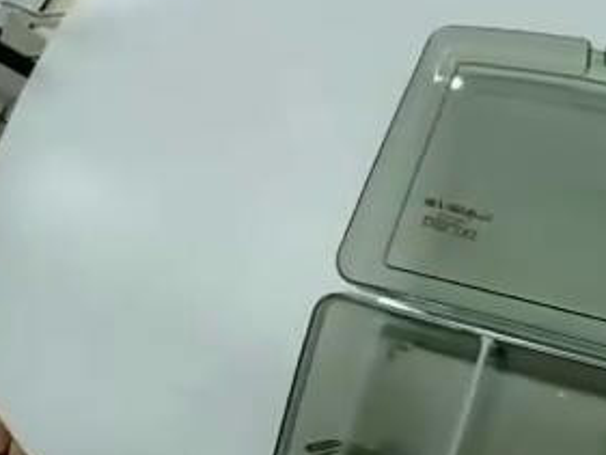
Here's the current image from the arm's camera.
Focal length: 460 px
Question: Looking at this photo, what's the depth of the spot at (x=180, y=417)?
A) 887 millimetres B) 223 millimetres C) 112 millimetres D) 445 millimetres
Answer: B

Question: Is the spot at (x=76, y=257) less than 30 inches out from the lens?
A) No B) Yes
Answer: B

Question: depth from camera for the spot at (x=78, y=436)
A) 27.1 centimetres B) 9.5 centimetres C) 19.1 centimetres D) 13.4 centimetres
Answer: A

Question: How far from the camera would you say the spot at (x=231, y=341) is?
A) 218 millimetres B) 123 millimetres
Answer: A

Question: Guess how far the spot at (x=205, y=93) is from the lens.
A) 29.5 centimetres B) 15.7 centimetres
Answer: A

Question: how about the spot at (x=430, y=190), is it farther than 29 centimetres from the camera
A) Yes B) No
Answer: B

